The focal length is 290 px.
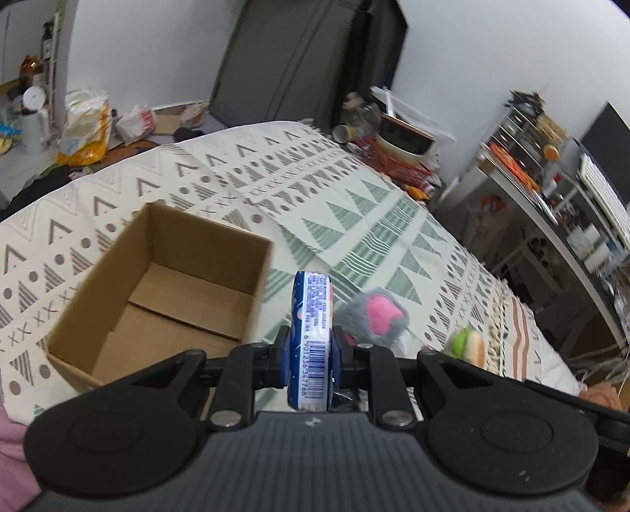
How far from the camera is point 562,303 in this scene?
2.700 feet

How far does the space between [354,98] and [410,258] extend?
57.1 cm

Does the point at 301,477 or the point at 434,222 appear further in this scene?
the point at 434,222

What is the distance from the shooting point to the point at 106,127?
89.8 centimetres

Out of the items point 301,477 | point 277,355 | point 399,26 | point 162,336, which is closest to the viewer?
point 301,477

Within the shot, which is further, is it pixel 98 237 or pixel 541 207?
pixel 541 207

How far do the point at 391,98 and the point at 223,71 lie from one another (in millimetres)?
1158

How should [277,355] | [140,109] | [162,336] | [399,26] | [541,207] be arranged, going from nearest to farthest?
[277,355], [162,336], [541,207], [399,26], [140,109]

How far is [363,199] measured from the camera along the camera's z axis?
2.066ft

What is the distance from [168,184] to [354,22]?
0.747m

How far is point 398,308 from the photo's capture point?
1.154 feet

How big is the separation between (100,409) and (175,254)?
30.1 cm

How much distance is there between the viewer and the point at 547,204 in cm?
73.0

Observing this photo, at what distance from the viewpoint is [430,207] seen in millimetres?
866

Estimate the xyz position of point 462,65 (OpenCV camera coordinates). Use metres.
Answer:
(0.567, -0.742, 0.814)

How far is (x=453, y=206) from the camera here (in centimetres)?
81.6

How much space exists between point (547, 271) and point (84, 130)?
6.093ft

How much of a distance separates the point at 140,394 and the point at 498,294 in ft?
2.505

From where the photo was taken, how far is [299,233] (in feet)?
1.591

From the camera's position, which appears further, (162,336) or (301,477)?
(162,336)

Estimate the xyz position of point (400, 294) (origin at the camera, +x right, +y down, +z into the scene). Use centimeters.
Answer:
(14.5, 5.3, 46.6)

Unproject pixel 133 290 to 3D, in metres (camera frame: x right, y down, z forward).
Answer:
(-0.211, 0.032, 0.300)

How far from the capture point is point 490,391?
63 millimetres
